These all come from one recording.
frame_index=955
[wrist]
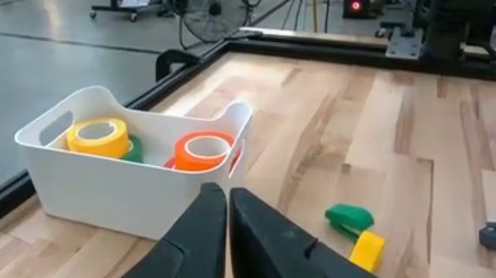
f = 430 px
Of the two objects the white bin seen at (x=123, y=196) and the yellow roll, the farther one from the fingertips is the yellow roll.
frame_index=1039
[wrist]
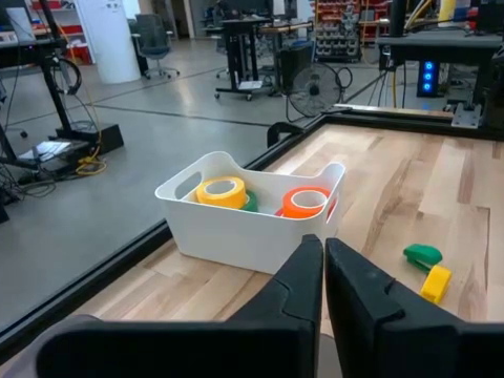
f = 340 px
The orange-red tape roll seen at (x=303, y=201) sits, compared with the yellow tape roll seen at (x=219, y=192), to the right in the photo.
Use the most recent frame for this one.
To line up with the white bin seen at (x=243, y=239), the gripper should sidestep left.
